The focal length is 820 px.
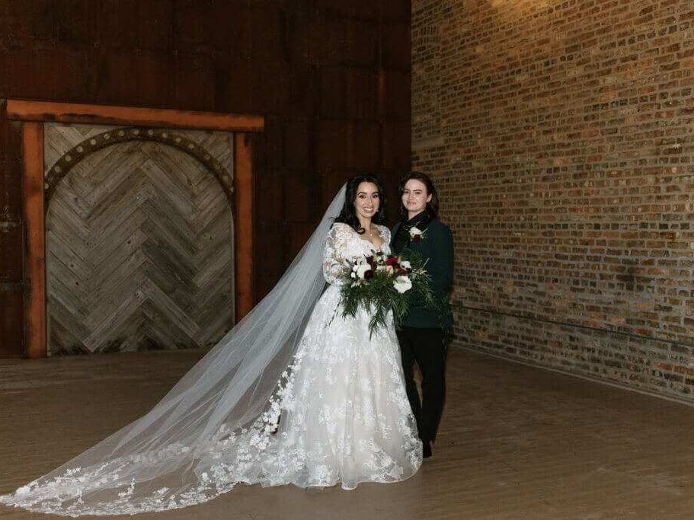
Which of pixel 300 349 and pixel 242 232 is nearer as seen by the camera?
pixel 300 349

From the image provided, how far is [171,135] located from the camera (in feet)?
29.4

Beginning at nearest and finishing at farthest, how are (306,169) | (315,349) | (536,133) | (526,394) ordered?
(315,349), (526,394), (536,133), (306,169)

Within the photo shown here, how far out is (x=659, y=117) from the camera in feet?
21.8

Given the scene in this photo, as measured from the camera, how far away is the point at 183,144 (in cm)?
900

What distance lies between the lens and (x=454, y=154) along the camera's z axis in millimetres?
9367

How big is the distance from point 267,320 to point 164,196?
14.2 feet

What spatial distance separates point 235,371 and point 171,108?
4.74 meters

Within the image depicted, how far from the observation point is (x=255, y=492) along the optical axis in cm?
422

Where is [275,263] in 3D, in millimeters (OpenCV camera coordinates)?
(-838, 45, 9538)

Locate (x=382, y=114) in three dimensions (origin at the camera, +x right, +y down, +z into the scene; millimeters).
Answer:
(440, -1791, 10045)

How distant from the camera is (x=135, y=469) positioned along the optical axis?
4401 millimetres

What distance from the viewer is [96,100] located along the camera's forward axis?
854 centimetres

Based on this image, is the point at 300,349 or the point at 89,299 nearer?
the point at 300,349

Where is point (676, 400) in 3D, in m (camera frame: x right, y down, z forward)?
(2.59, 1.10, 6.43)

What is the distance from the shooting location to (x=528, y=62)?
8139mm

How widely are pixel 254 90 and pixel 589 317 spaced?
449 centimetres

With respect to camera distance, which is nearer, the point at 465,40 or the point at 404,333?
the point at 404,333

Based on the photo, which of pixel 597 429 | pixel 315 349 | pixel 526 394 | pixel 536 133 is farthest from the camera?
pixel 536 133

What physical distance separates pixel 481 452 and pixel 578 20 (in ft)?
14.3

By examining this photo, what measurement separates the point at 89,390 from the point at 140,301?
205 cm

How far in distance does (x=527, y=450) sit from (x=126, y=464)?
2.42 metres

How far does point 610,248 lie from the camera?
7.15 m
